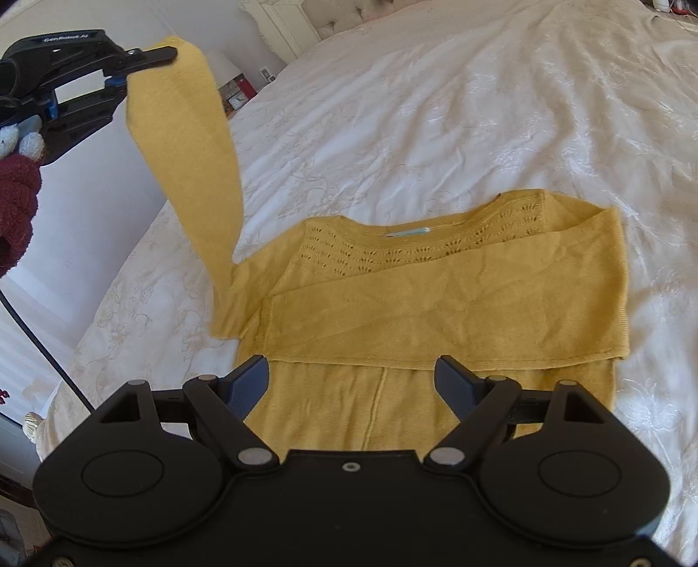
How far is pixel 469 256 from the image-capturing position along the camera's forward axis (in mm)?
296

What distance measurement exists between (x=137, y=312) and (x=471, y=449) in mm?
681

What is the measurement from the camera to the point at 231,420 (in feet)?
0.223

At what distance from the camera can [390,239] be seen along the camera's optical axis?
0.364 metres

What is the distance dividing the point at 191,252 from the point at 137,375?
0.265 m

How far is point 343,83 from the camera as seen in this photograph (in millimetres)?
751

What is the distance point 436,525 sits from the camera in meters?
0.039

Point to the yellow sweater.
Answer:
[436,297]

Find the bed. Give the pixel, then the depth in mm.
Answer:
(480, 109), 429 mm

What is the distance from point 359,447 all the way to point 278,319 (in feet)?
0.609

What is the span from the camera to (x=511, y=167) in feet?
1.103

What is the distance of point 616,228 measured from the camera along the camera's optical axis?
0.226 metres

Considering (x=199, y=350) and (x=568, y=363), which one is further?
(x=199, y=350)

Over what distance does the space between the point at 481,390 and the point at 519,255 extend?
217 mm

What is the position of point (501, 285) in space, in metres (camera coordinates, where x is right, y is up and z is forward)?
(0.130, 0.000, 0.266)

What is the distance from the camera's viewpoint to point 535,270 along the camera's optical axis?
25.6cm

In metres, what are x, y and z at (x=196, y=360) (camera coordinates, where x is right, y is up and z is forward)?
(-0.219, -0.104, 0.405)

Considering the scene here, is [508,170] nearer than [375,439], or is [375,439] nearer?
[375,439]

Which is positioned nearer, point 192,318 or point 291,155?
point 192,318
